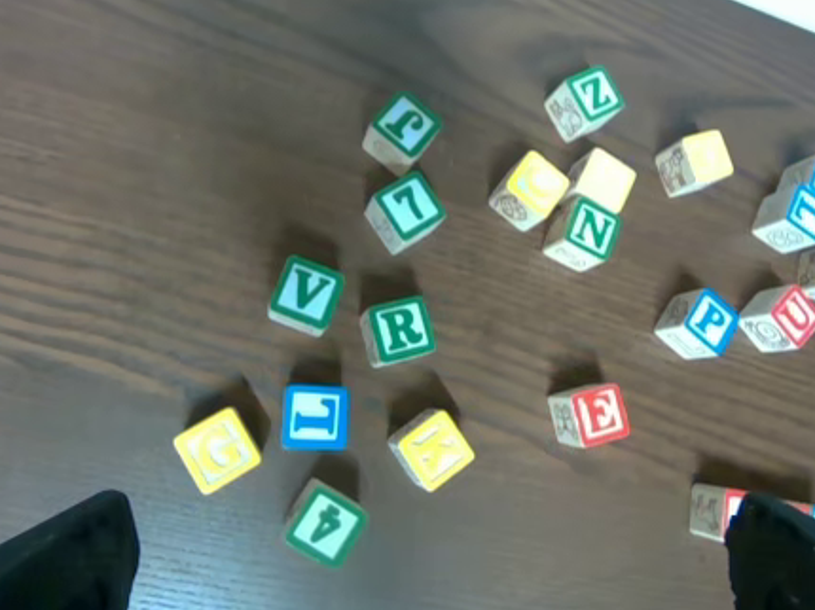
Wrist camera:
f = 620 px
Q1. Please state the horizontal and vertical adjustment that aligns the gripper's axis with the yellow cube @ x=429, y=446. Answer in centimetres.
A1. Right by 0.1 centimetres, down by 12.4 centimetres.

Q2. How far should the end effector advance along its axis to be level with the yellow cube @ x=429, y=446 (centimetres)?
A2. 17.6 centimetres.

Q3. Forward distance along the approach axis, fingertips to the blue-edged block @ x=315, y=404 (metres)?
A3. 0.176 metres.

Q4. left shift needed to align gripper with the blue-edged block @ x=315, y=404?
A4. Yep.

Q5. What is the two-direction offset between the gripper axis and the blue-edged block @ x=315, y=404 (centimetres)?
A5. Left by 5.4 centimetres, down by 9.9 centimetres.

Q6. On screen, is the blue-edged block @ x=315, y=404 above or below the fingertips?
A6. Above.

